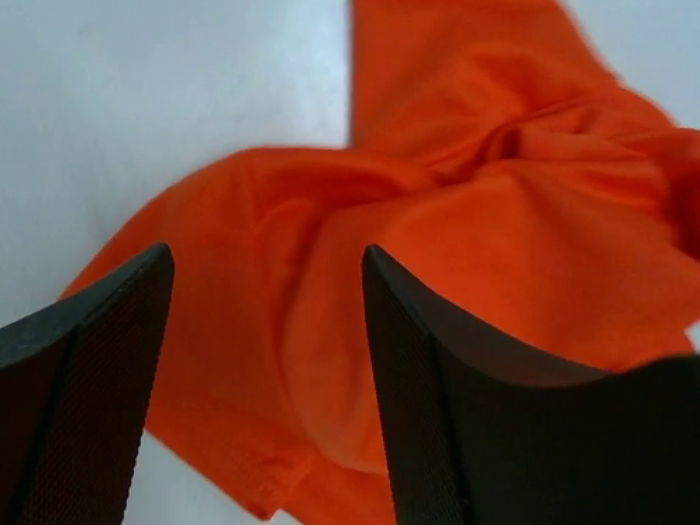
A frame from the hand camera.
Operator: Estimate the camera's range to the cloth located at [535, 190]. Roughly is fine.
Robot: 0.24 m
Operator: What lateral offset separates the cloth from the gripper's fingertips? Roughly is fine.
Robot: right by 0.12 m
